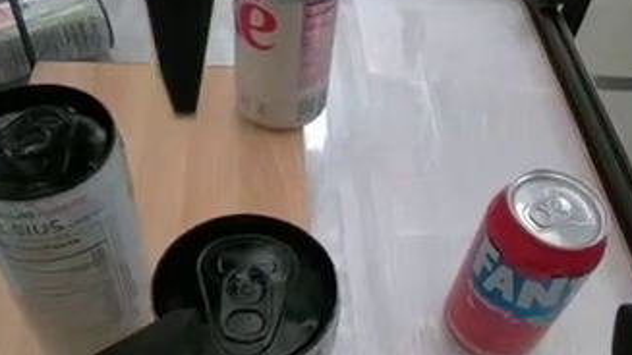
**Range to the surface at 497,93? Use a full sentence.**
The distance from the camera to the surface at 497,93 comes out to 58 cm.

**Range to the surface at 246,174? Use a full sentence.**
The distance from the camera to the surface at 246,174 comes out to 42 cm.

**Range to the surface at 536,74? Use a full sentence.**
The distance from the camera to the surface at 536,74 comes out to 61 cm.

**Range to the surface at 629,213? Use a full sentence.**
The distance from the camera to the surface at 629,213 comes out to 48 cm.

**Range to the surface at 292,56? Use a full sentence.**
The distance from the camera to the surface at 292,56 comes out to 40 cm.

